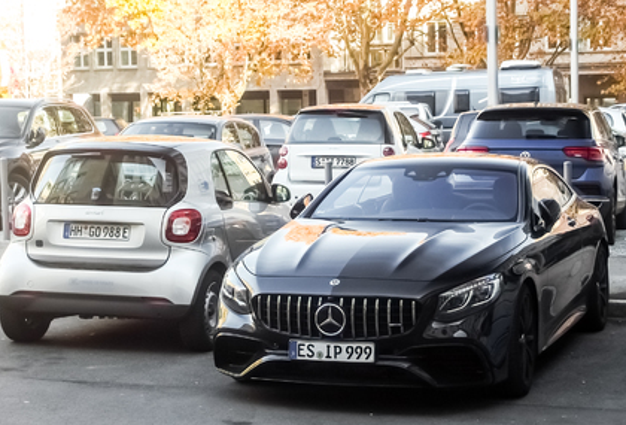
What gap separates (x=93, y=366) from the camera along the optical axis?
29.5 ft

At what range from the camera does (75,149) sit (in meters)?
9.61

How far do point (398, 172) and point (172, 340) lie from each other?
2.21 m

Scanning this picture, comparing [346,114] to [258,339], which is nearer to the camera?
[258,339]

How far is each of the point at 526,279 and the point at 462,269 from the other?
569mm

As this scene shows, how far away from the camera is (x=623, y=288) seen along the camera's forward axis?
11.5 meters

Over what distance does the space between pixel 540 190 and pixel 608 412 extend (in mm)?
2083

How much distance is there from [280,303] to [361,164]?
6.94 feet

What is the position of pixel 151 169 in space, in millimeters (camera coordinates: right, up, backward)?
(-1121, 300, -9480)

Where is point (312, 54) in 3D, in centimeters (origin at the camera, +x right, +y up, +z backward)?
(-4, 749, -6445)

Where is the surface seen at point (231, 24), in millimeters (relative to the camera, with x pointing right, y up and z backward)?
(-2602, 6015, -43607)

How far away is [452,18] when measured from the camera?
4960 centimetres

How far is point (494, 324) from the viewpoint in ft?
24.5

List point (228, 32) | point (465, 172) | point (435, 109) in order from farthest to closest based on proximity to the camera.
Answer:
point (228, 32)
point (435, 109)
point (465, 172)

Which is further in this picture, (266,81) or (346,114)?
(266,81)

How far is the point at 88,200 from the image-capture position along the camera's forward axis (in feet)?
31.0

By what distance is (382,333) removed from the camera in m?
7.37

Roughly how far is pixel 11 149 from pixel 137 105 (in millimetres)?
56842

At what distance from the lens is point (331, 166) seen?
667 inches

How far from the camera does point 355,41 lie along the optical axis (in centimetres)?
5107

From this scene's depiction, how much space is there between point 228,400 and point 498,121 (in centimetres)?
807

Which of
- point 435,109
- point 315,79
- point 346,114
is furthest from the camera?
point 315,79

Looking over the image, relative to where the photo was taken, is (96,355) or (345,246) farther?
(96,355)
